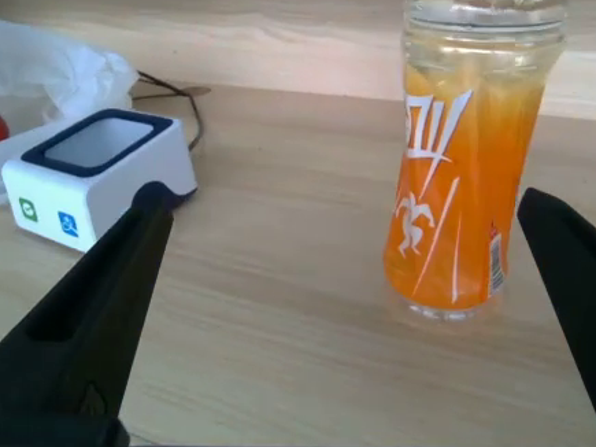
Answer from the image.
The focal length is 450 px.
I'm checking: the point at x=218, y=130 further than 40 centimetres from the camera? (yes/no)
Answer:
yes
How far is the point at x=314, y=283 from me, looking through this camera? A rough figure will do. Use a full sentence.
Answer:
Measured from the camera, the point at x=314, y=283 is 30 centimetres away.
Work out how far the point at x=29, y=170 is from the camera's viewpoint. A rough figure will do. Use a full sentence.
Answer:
The z-distance from the camera to the point at x=29, y=170 is 33 centimetres.
